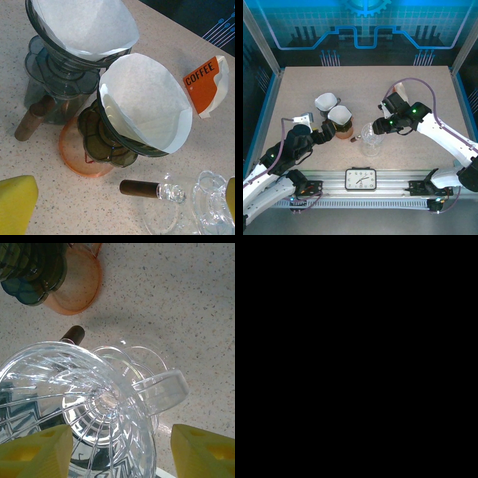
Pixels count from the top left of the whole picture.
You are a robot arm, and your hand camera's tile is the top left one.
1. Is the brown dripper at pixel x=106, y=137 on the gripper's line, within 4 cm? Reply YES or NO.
NO.
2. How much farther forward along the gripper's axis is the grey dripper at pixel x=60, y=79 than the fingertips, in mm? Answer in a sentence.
Only counting the approach direction, the grey dripper at pixel x=60, y=79 is forward of the fingertip plane by 155 mm.
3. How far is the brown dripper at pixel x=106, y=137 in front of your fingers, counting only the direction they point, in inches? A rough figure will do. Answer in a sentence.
In the gripper's forward direction, the gap from the tips to the brown dripper at pixel x=106, y=137 measures 5 in.
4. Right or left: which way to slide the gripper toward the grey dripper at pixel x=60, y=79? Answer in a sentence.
In this image, the grey dripper at pixel x=60, y=79 sits on the gripper's left.
